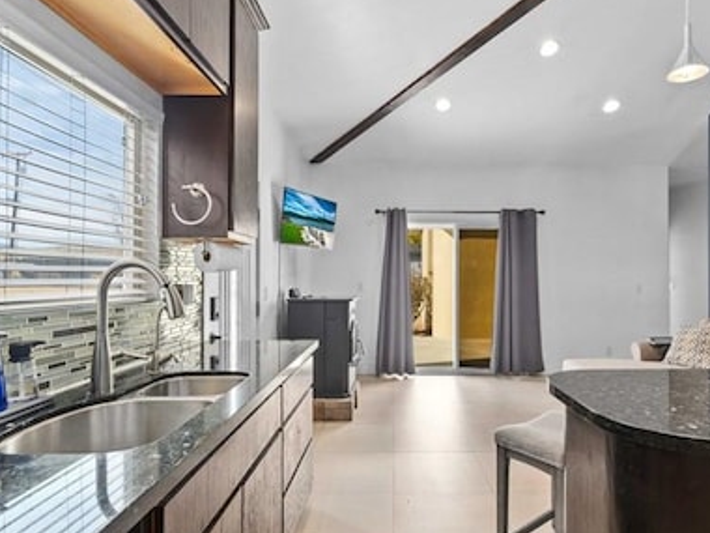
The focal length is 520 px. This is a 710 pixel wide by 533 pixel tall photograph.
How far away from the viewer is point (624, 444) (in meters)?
1.23

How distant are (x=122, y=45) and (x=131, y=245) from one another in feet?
2.43

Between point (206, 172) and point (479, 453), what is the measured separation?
8.70 ft

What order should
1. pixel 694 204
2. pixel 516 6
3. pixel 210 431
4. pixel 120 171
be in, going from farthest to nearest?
1. pixel 694 204
2. pixel 516 6
3. pixel 120 171
4. pixel 210 431

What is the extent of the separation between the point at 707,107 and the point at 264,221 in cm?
479

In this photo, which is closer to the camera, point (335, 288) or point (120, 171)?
point (120, 171)

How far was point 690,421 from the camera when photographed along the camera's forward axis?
1.18m

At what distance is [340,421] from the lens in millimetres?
4539

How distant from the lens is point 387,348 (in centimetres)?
649

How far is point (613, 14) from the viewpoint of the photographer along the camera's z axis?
13.9 feet

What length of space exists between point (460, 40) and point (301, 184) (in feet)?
9.14

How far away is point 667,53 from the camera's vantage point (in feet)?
15.3

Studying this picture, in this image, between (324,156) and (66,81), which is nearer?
(66,81)

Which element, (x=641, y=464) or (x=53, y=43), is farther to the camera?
(x=53, y=43)

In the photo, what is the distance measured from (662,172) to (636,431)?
666cm

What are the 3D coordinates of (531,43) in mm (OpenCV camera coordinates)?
(1548, -1917, 4566)

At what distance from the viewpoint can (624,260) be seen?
662 cm

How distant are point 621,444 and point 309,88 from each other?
4.33m

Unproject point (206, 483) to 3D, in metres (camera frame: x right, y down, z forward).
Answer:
(-0.33, 0.48, 1.16)

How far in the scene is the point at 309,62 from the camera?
4434 mm

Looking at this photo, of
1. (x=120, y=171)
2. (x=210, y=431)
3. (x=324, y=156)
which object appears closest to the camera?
(x=210, y=431)

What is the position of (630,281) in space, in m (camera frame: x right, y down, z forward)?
(3.61, 0.21, 6.60)

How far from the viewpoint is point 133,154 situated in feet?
7.37
